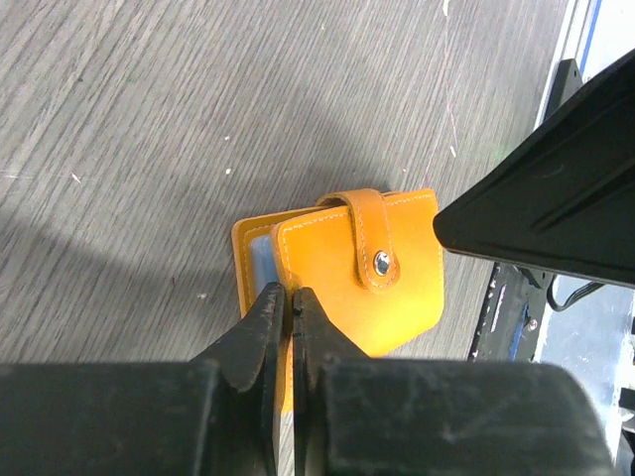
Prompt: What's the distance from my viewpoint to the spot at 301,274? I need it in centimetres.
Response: 14.6 centimetres.

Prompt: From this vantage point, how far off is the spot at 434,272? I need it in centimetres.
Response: Estimated at 20.3 centimetres.

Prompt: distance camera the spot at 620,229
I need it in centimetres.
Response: That's 12.1 centimetres.

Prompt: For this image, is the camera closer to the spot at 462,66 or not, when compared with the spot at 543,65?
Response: Yep

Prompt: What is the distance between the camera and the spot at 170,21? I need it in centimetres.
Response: 13.2 centimetres, roughly.

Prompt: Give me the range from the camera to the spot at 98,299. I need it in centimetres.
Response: Roughly 12.2 centimetres from the viewpoint.

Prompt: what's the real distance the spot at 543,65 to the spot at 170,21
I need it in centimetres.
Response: About 33.9 centimetres.

